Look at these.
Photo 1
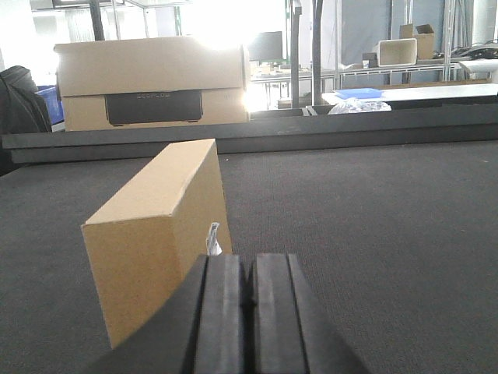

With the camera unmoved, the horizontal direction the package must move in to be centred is right.
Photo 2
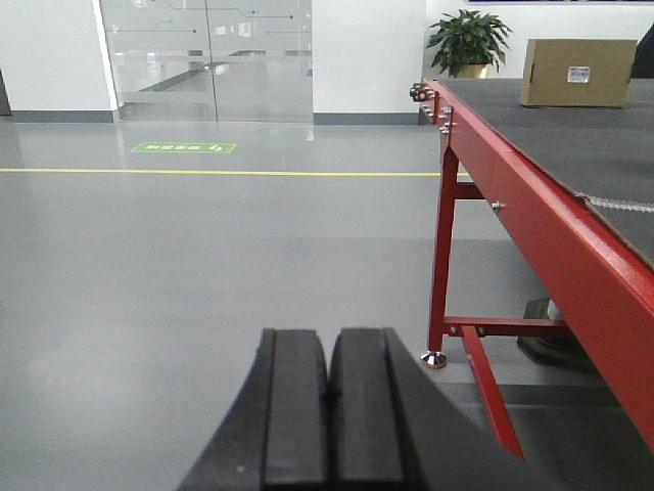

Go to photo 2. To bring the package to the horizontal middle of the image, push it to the left.
